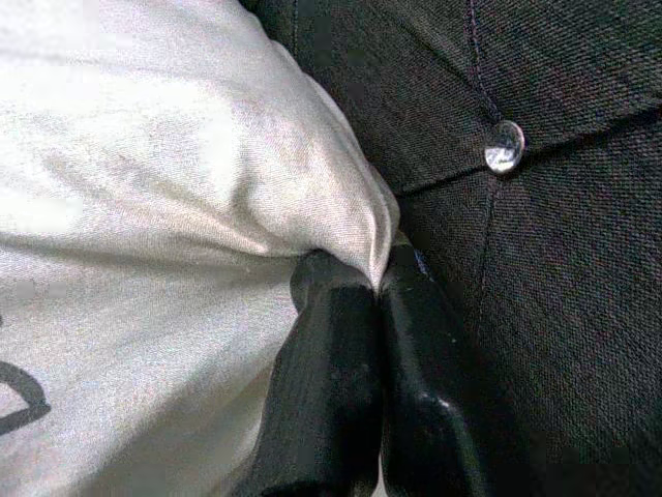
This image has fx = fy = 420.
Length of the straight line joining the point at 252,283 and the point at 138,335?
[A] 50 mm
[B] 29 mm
[B]
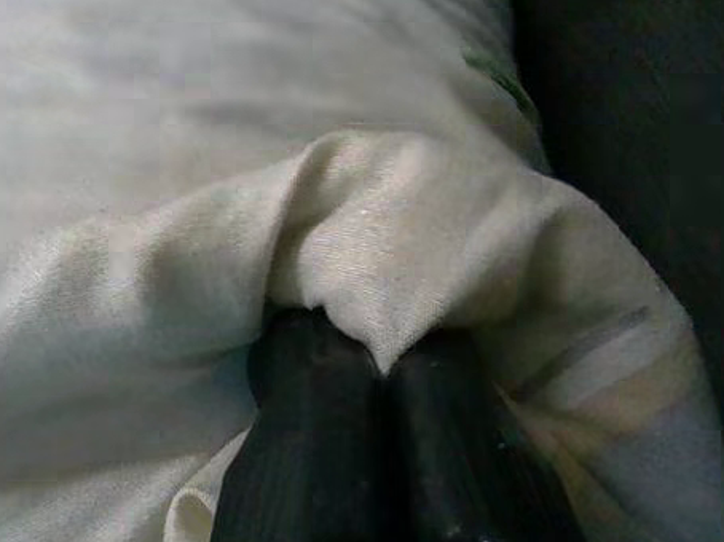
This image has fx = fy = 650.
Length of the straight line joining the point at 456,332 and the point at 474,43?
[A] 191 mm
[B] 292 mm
[A]
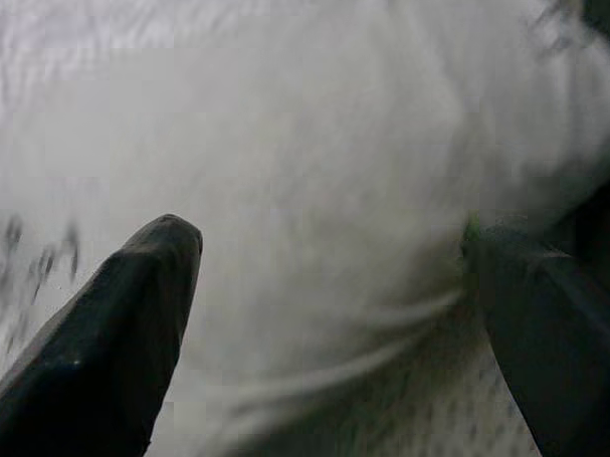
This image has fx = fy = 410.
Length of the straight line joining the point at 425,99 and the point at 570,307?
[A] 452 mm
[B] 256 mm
[B]
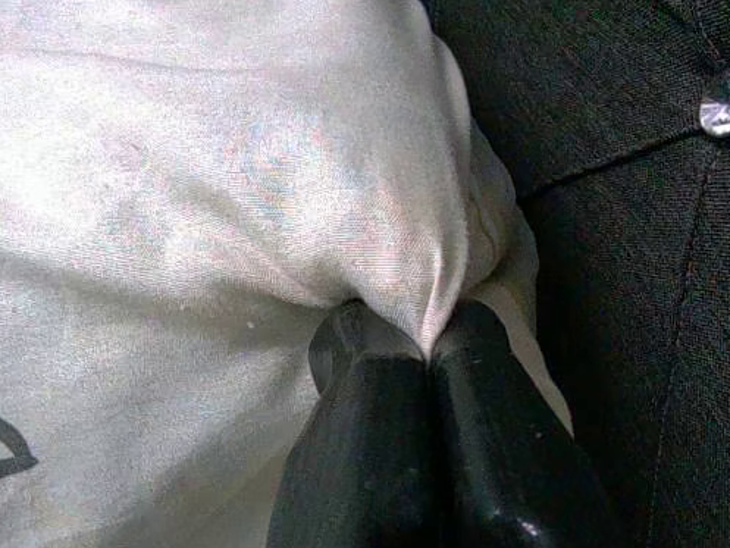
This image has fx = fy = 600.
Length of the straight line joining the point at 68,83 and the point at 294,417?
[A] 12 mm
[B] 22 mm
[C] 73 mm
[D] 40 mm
[C]
